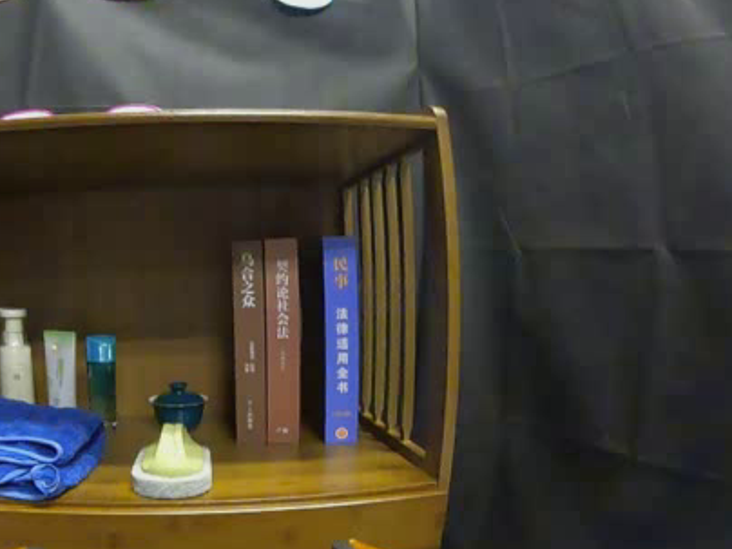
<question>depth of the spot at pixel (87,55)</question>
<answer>Roughly 108.6 centimeters.</answer>
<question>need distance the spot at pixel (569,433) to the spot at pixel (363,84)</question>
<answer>Roughly 92.8 centimeters.</answer>
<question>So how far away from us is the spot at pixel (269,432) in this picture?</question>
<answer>Roughly 66.6 centimeters.</answer>
